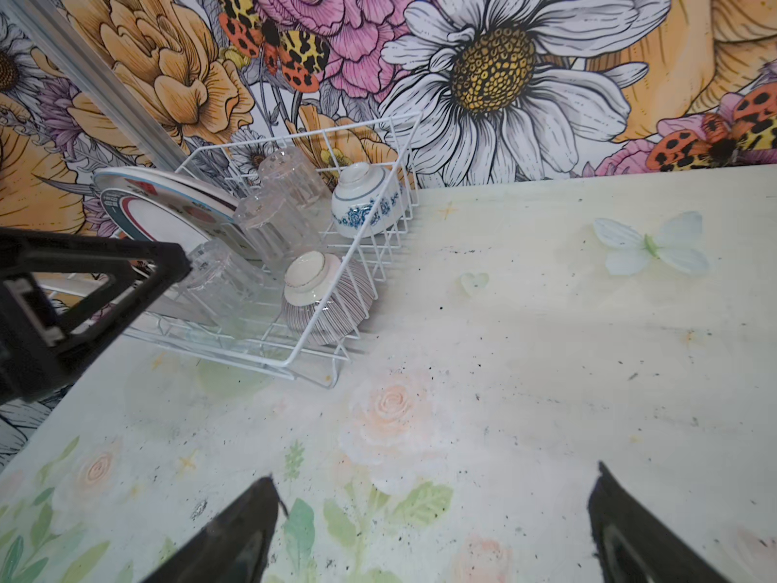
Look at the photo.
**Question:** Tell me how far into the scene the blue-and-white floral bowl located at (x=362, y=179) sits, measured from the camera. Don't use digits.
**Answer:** Forty-two centimetres.

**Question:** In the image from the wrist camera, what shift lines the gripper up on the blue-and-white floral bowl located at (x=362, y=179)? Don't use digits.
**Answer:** Left nine centimetres, up four centimetres.

